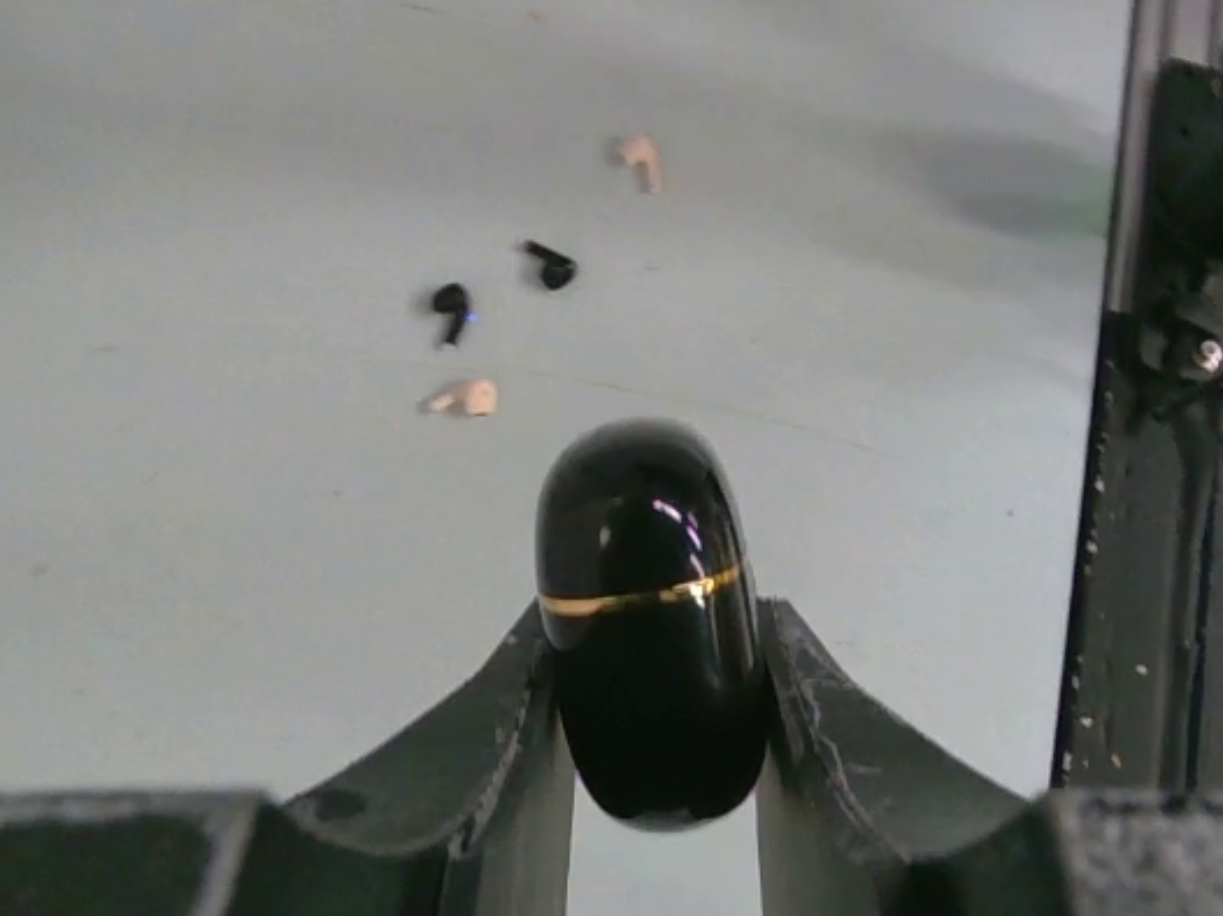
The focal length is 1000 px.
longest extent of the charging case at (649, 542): 4.8 cm
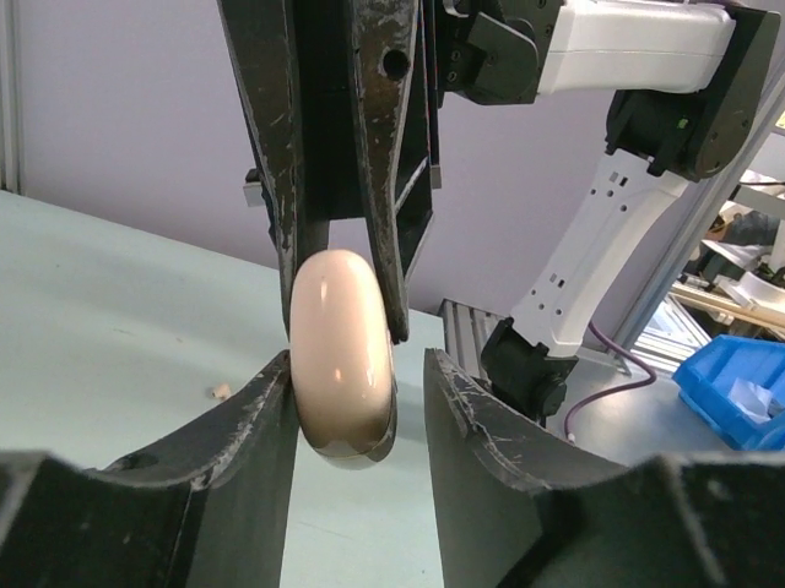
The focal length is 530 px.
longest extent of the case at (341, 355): 5.1 cm
